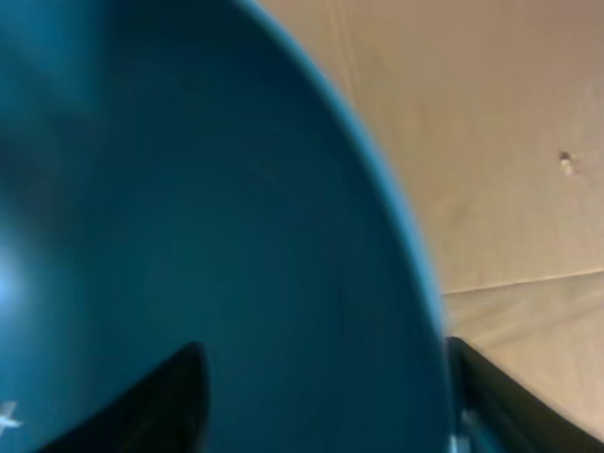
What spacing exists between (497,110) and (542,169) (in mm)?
74

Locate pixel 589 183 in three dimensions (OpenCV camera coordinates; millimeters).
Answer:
(277, -42, 381)

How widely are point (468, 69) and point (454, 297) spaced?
0.785ft

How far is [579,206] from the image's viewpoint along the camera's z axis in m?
0.39

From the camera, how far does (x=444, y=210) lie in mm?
433

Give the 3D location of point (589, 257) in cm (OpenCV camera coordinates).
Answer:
(28.3, 3.0, 38.8)

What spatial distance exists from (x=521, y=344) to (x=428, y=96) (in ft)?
0.92

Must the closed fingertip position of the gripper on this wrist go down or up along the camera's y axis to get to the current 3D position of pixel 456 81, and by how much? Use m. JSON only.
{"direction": "up", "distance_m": 0.183}

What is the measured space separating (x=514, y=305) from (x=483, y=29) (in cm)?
28.2

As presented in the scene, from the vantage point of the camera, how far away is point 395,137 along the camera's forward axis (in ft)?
1.45

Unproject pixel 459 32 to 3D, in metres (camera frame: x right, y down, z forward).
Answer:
(0.160, -0.196, 0.404)

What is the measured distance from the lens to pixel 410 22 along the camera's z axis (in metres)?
0.42

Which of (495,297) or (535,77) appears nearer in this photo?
(535,77)

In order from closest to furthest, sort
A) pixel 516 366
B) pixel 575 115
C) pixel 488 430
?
1. pixel 488 430
2. pixel 575 115
3. pixel 516 366

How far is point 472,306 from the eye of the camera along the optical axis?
43.5 centimetres

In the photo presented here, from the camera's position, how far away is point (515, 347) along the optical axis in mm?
424

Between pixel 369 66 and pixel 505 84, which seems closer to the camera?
pixel 505 84

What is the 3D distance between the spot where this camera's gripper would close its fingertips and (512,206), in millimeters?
382

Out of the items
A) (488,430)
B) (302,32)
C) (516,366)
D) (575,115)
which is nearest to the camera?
(488,430)

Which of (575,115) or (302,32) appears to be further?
(302,32)

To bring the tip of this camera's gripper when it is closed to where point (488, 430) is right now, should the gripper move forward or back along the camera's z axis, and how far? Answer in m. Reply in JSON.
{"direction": "back", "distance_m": 0.022}

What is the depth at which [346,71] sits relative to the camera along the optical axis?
449 millimetres

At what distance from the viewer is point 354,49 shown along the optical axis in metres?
0.44

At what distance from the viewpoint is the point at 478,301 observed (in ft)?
1.42

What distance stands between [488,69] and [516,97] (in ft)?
0.13

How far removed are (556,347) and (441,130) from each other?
25.5 centimetres

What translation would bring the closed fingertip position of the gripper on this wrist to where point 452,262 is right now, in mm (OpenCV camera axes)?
(160, 5, 342)
